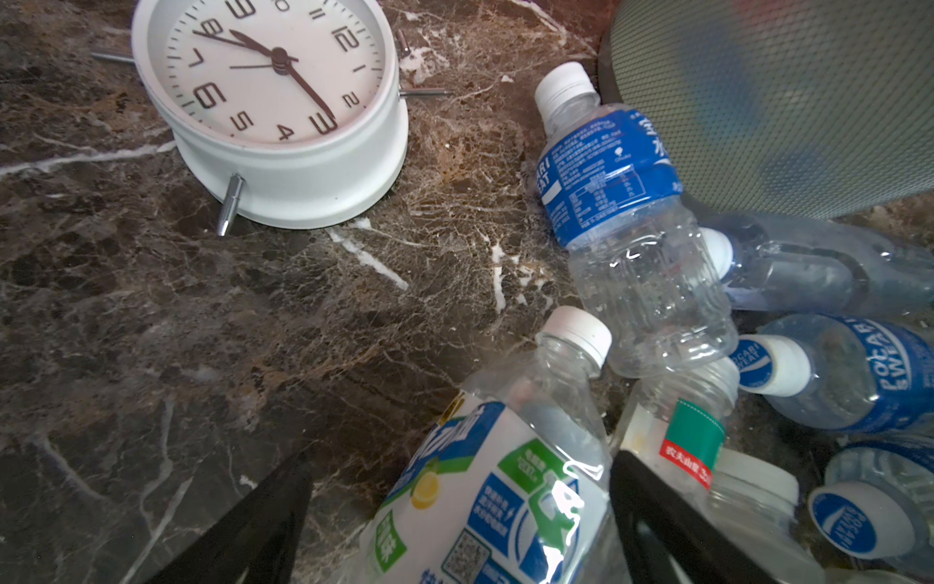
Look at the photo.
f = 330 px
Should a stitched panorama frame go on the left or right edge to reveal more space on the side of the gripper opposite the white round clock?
right

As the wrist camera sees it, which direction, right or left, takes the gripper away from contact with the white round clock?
right

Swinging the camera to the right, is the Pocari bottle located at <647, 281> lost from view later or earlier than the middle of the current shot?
later

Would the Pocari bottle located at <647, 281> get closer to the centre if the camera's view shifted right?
yes

